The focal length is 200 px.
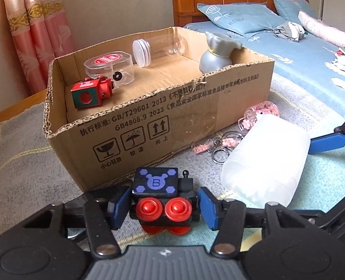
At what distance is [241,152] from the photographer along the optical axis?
152 mm

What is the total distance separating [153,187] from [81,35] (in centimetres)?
129.5

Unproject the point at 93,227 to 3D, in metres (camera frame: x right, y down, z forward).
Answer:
(-0.032, 0.036, 0.072)

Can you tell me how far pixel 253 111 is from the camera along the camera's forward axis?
0.715 ft

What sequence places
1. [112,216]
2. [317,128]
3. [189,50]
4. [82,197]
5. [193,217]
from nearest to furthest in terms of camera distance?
1. [112,216]
2. [193,217]
3. [82,197]
4. [317,128]
5. [189,50]

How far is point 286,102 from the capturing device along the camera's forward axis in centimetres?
27.6

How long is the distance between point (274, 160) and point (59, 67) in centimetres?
34.9

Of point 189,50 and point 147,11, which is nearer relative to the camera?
point 189,50

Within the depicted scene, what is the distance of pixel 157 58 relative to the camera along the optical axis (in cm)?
38.6

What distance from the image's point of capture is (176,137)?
0.192 m

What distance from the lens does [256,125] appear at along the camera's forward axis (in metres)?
0.176

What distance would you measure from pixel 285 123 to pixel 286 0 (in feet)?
6.250

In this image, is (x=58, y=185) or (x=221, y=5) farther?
(x=221, y=5)

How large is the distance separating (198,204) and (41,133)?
239mm

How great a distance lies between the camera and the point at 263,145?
0.518ft

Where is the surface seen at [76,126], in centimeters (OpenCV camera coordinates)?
(-6.7, -1.0, 12.9)

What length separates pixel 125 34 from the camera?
1208mm
